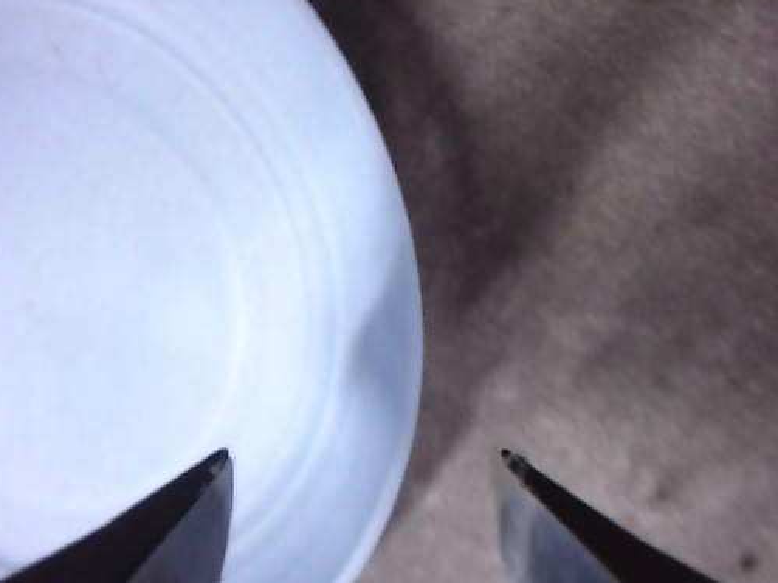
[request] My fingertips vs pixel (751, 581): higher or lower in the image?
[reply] higher
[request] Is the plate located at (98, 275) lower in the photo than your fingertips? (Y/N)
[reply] N
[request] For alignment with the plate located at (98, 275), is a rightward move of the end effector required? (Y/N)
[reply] N
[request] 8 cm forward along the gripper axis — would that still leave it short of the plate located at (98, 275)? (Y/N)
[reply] N
